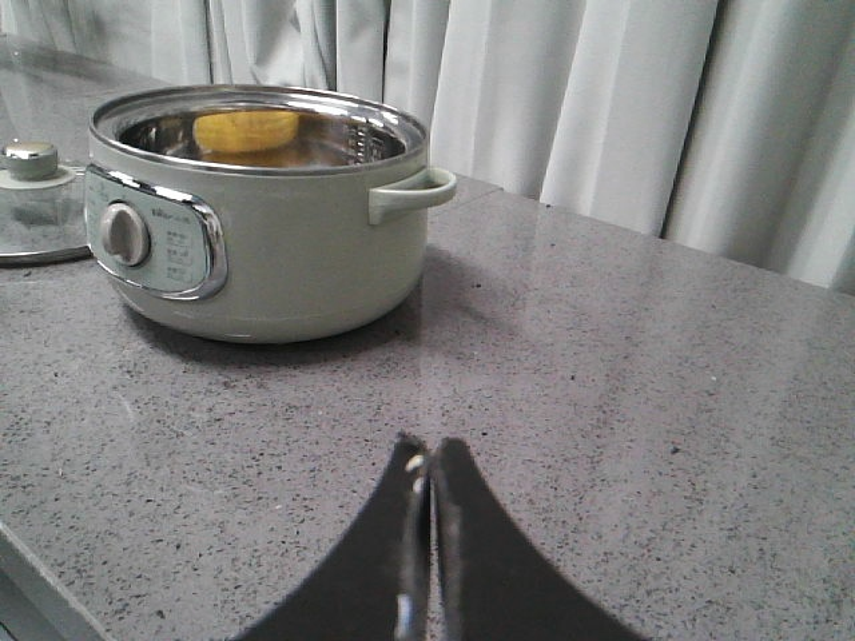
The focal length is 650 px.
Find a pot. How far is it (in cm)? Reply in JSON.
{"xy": [257, 212], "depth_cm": 38.7}
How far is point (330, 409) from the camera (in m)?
0.41
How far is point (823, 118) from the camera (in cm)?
62.4
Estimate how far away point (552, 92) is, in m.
0.76
